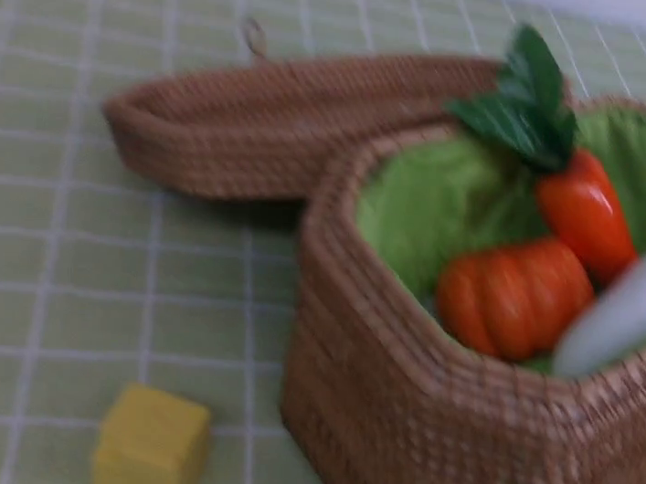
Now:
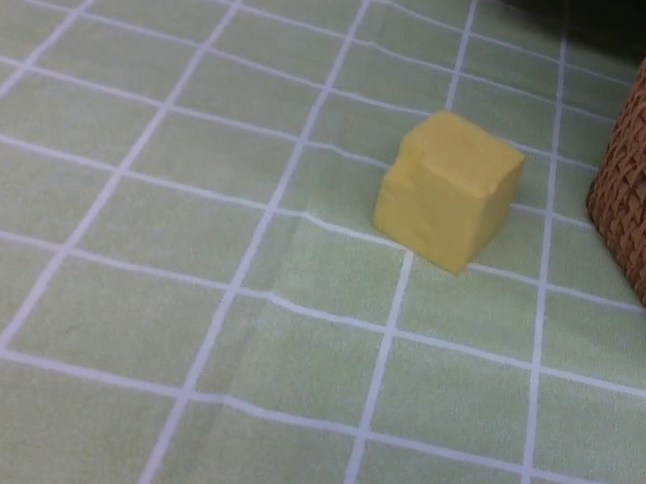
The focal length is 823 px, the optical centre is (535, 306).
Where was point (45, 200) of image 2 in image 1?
out of view
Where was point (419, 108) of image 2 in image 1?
[122, 354]
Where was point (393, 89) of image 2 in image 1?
[94, 340]
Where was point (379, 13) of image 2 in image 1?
[69, 249]
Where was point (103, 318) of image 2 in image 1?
out of view
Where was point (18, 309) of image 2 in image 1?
out of view
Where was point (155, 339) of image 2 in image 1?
out of view
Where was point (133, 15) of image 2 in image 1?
out of view
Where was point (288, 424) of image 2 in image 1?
out of view
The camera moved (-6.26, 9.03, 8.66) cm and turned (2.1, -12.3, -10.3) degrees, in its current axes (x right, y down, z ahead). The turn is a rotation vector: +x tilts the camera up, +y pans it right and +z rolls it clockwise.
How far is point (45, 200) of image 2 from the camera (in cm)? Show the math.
Match in image 1: out of view, so can't triangulate
Depth ≈ 24.3 cm
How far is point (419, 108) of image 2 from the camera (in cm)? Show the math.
Match in image 1: (122, 354)
Lens distortion: small
Without the rotation = (122, 354) rotated by (-2.1, 12.3, 10.3) degrees = (319, 325)
Parallax in y = 325 − 108 = 217 px
Pixels from centre = 325 − 306 = 19 px
Depth = (focal length × move down − pixels from centre × move ahead) ÷ parallax = (823 × 9.03 − 19 × 8.66) ÷ 217 = (7431.69 − 164.54) ÷ 217 = 7267.15 ÷ 217 = 33.5 cm
